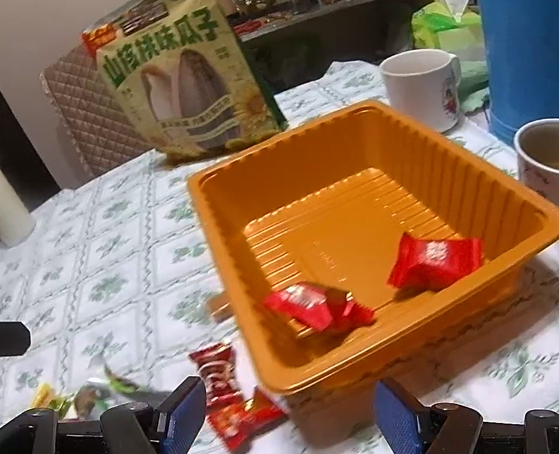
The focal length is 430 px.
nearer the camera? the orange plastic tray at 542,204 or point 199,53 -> the orange plastic tray at 542,204
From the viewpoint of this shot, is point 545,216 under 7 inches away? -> no
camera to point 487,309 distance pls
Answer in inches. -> about 10.9 inches
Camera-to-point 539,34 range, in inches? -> about 12.5 inches
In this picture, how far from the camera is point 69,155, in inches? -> about 57.0 inches
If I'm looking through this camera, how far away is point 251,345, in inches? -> about 9.5 inches
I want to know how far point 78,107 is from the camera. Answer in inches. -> about 45.9 inches
